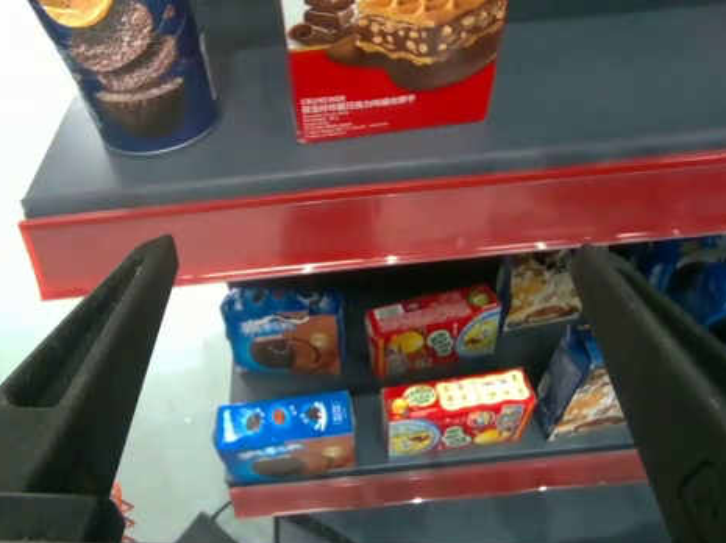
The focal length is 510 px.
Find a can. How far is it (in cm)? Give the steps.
Pixel: (127, 41)
Edge pixels: (75, 80), (204, 52)
Size in pixels = √((204 − 75)² + (80 − 52)²) = 132 px
Real size ≈ 6.2 cm
Distance = focal length × real size / size in pixels = 510 × 6.2 / 132 = 24.0 cm
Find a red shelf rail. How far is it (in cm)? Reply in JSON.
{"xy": [377, 225], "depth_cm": 24.9}
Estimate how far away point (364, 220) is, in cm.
24.8
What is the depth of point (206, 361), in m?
1.377
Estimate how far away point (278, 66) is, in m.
0.316
